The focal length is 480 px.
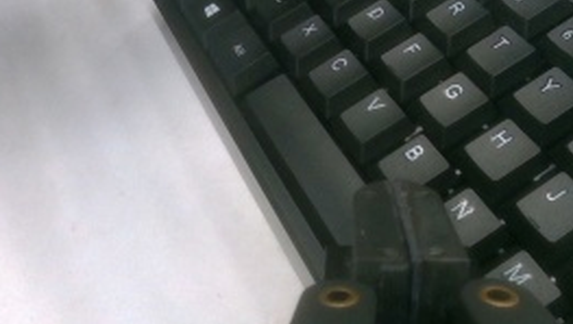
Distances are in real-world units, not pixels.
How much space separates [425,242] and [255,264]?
7.2 centimetres

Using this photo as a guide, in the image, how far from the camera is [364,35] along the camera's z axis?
139 millimetres

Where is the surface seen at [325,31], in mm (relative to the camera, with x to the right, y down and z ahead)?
(12, -40, 146)

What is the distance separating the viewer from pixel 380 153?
4.73 inches

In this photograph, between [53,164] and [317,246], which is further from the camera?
[53,164]

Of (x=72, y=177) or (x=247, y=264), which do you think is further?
(x=72, y=177)

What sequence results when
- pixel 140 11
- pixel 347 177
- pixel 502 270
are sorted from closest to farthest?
pixel 502 270, pixel 347 177, pixel 140 11

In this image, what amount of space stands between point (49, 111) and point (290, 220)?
0.392 feet

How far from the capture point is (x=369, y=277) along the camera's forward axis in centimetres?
7.1

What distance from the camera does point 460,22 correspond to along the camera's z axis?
131mm

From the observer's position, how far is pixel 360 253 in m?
0.073

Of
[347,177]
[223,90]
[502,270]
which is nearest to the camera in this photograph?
[502,270]

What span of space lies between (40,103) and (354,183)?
0.457 feet

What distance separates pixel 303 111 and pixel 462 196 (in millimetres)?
51

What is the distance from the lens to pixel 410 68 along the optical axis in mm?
128

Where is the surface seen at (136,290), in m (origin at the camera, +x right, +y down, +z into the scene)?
(-0.043, 0.038, 0.144)

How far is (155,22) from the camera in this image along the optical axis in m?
0.202

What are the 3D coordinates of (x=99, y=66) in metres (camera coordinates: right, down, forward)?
(-0.072, -0.037, 0.199)

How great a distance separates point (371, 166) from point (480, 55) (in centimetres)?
4.2

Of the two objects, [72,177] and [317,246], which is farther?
[72,177]

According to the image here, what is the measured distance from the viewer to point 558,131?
0.107m

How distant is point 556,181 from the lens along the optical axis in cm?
10.0
